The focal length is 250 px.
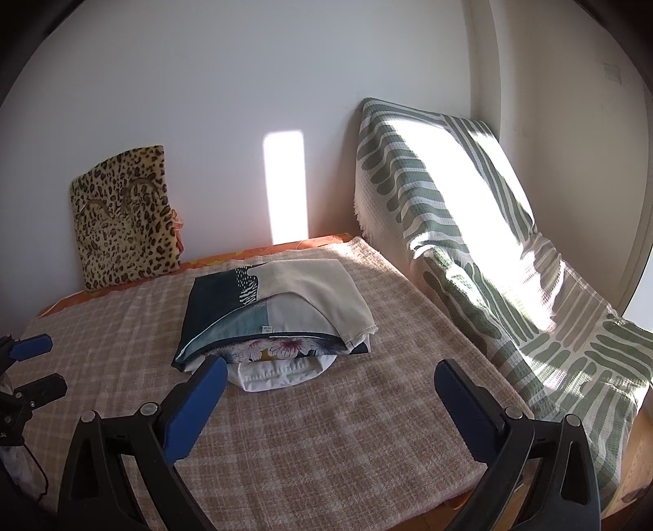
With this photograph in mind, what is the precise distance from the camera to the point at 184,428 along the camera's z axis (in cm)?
6.5

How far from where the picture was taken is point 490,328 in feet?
1.183

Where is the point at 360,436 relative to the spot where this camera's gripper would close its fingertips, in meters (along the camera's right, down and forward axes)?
(0.033, 0.133, 0.112)

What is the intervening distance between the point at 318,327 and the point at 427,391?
0.552ft

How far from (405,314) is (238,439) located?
0.322 m

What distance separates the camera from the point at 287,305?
1.157 feet

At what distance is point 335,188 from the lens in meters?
0.743

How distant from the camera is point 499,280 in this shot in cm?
59.5

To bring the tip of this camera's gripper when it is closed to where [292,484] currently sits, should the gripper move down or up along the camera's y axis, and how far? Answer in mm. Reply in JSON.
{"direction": "down", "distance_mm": 166}

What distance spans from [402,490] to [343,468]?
0.067 m

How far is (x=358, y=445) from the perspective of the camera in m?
0.232

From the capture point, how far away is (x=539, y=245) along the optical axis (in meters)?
0.600

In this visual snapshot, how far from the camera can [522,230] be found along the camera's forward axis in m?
0.625

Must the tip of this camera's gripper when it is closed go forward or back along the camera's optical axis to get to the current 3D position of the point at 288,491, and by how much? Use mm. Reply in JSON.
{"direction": "forward", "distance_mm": 57}

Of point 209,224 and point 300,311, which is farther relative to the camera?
point 209,224

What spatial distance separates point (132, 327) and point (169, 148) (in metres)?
0.475

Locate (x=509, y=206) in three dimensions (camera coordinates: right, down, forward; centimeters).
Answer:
(58.3, -25.0, 63.5)

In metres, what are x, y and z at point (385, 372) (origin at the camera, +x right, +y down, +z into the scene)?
(0.073, 0.117, 0.314)

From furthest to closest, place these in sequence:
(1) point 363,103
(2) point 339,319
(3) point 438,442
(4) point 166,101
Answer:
(1) point 363,103, (4) point 166,101, (2) point 339,319, (3) point 438,442

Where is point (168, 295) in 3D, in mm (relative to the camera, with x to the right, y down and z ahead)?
(-350, 25, 469)

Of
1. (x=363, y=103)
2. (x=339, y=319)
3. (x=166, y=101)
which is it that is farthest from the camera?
(x=363, y=103)

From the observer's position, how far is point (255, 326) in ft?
1.078

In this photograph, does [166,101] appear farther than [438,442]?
Yes

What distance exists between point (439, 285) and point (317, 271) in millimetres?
259

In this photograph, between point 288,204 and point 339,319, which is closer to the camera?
point 339,319

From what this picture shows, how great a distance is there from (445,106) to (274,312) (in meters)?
0.910

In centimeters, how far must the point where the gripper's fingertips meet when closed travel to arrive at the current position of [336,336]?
20.0
